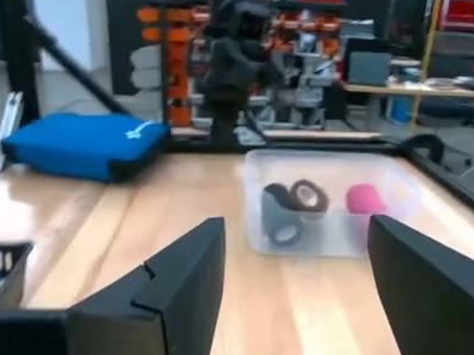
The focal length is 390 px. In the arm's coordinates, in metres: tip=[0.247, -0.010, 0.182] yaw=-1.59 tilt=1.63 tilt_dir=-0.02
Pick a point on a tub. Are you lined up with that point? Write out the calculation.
Tub: pixel (323, 206)
Where the gripper would land, going straight down: below the image
Gap right in the image: about 0.062 m
Gap up in the image: about 0.287 m
Image right, in the arm's axes = (cos(yaw), sin(yaw)) = (cos(-1.59), sin(-1.59)) = (-0.019, -1.000)
Image up, in the arm's axes = (-sin(yaw), cos(yaw)) = (1.000, -0.019)
Move = gap right * image right + gap up * image up = 0.062 * (-0.019, -1.000) + 0.287 * (1.000, -0.019) = (0.286, -0.067) m
New position = tip + move = (0.247, -0.010) + (0.286, -0.067) = (0.533, -0.077) m
Length of the move = sqrt(0.286^2 + (-0.067)^2) = 0.294 m
Lined up (within 0.02 m)? 0.294 >= 0.02, so no
